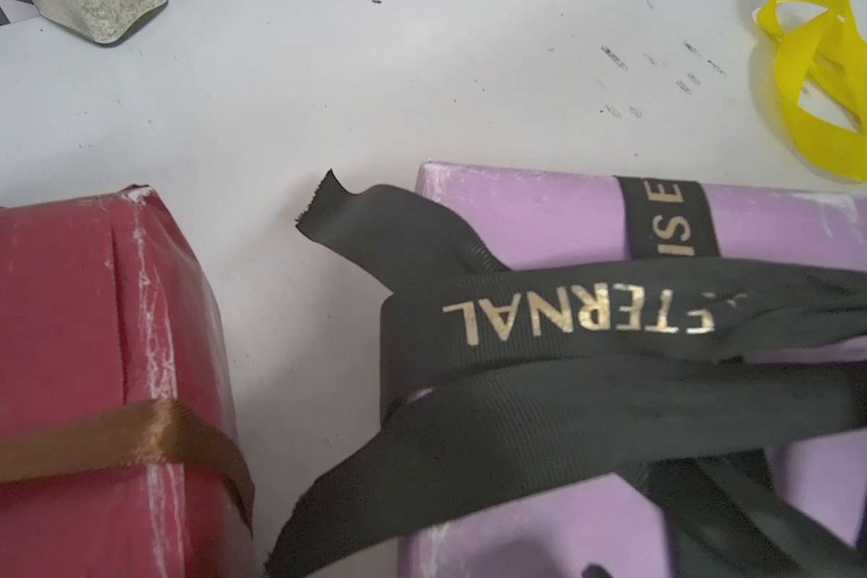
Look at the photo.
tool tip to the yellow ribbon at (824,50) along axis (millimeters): 267
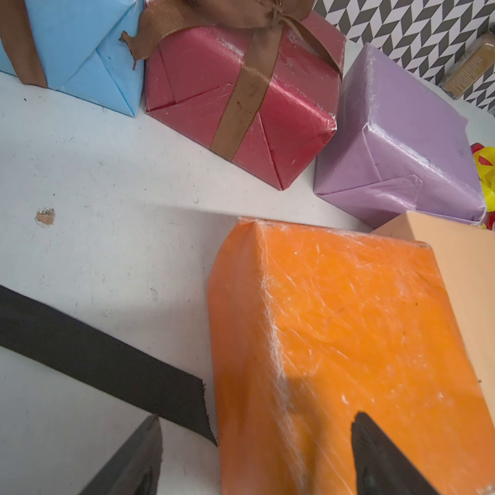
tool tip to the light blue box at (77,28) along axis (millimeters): 144
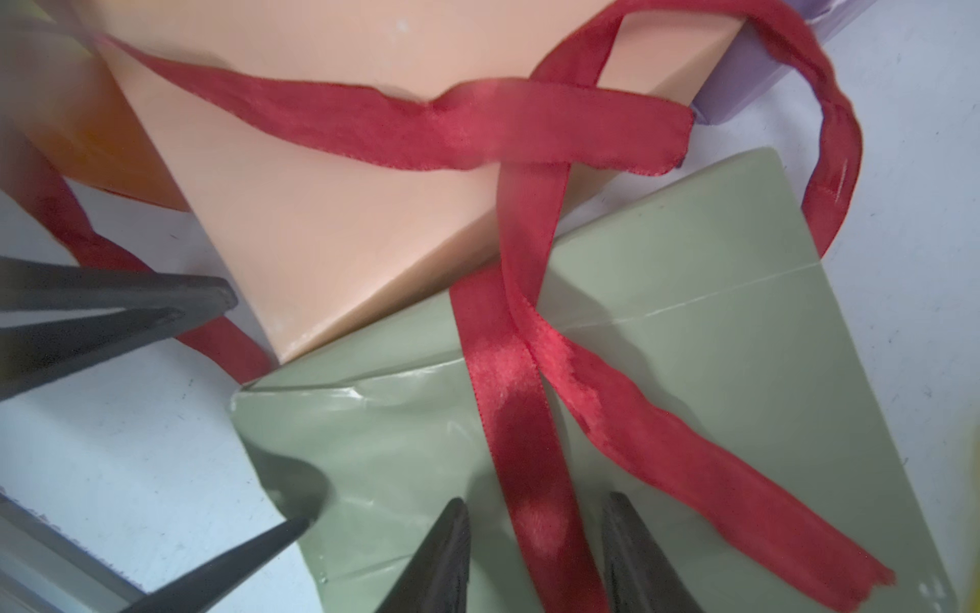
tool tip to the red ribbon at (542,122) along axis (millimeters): 50
